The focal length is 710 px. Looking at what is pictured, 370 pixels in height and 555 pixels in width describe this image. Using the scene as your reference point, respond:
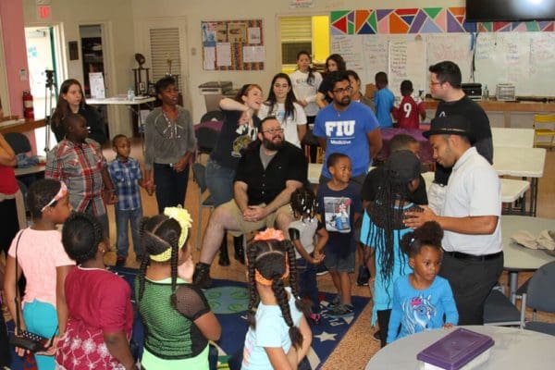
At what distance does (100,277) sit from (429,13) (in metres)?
10.1

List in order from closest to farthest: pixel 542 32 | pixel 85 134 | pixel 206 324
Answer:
pixel 206 324 → pixel 85 134 → pixel 542 32

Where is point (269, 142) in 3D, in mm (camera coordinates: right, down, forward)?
(-59, -317, 5312)

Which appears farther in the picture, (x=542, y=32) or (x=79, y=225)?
(x=542, y=32)

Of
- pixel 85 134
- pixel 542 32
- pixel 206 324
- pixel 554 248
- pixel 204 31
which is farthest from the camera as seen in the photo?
pixel 204 31

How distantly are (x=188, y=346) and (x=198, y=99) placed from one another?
1137cm

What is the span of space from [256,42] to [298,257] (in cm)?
879

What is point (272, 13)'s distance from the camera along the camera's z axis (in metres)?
13.0

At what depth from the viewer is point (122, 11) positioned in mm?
13594

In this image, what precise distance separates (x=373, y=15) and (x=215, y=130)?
540cm

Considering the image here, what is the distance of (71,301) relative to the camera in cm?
296

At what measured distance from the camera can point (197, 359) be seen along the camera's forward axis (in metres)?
2.93

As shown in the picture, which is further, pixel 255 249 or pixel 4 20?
pixel 4 20

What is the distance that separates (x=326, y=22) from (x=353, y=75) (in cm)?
784

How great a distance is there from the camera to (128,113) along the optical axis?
13.7 metres

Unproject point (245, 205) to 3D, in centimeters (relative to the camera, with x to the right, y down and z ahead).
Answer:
(-25, 16, 542)

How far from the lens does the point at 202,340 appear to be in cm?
294

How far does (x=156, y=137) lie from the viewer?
6.29 m

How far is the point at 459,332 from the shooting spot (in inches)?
114

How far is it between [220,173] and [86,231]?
308cm

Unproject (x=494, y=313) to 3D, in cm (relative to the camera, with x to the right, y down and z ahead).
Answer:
(123, 73, 400)

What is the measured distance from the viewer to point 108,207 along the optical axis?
333 inches

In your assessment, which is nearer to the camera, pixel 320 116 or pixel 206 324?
pixel 206 324
